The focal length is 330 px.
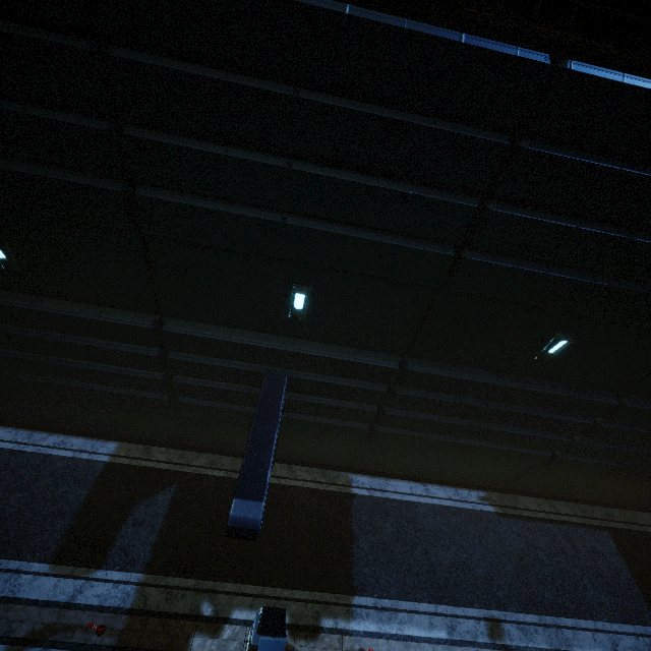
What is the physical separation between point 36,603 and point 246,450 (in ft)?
23.3

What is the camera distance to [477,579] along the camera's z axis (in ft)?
33.2

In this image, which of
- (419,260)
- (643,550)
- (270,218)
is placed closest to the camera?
(270,218)

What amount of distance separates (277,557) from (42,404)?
8730 millimetres

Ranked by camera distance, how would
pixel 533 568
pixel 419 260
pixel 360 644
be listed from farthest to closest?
1. pixel 533 568
2. pixel 360 644
3. pixel 419 260

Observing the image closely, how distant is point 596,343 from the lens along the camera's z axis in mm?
7520

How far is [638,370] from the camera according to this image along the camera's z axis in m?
8.02

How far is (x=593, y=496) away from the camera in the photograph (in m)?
12.5

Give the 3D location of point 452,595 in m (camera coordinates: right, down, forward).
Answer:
(3.77, 8.03, 9.68)

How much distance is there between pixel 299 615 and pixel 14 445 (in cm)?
1037

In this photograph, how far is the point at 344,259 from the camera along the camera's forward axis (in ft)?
20.4

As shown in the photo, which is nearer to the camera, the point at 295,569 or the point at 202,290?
the point at 202,290

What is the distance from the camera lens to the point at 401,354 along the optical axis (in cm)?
806

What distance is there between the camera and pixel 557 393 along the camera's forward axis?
8422 mm

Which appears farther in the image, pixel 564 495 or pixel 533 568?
pixel 564 495

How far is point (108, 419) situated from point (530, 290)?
1254cm

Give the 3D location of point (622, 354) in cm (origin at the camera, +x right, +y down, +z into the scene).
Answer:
(702, 69, 770)

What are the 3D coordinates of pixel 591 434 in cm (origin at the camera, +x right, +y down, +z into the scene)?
(778, 320, 952)

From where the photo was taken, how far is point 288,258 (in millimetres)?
6324

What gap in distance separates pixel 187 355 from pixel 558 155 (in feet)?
27.8

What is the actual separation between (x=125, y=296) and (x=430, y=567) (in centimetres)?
1162

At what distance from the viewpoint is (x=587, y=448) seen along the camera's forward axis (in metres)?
9.98

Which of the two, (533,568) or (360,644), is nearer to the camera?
(360,644)
